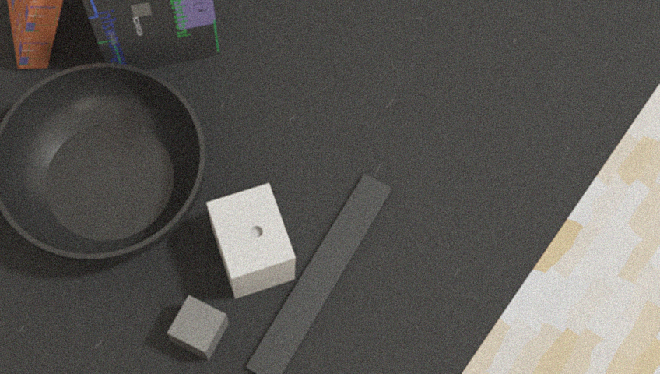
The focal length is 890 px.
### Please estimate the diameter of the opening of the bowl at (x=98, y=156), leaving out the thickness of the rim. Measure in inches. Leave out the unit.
6

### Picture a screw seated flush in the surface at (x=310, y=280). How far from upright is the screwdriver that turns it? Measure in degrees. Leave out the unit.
0

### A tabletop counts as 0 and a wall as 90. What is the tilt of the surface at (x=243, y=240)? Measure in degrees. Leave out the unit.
0

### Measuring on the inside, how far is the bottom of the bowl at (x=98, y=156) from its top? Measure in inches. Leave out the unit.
2

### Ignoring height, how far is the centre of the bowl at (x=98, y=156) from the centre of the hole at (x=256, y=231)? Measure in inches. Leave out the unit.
5

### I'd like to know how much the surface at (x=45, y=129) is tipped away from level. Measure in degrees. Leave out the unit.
47

